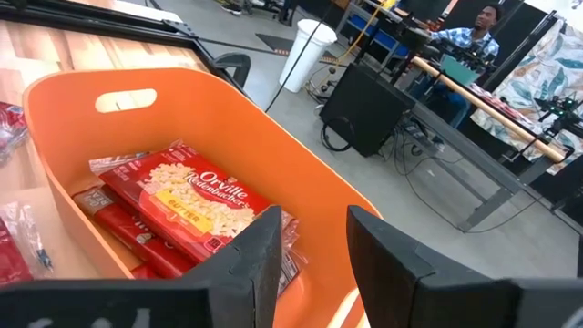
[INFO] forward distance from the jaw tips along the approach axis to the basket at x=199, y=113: 237 millimeters
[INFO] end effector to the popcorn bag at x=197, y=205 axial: 146 millimeters
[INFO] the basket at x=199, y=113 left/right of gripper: left
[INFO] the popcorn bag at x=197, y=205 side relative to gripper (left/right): left
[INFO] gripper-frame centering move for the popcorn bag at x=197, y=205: left: 96 millimeters, down: 75 millimeters
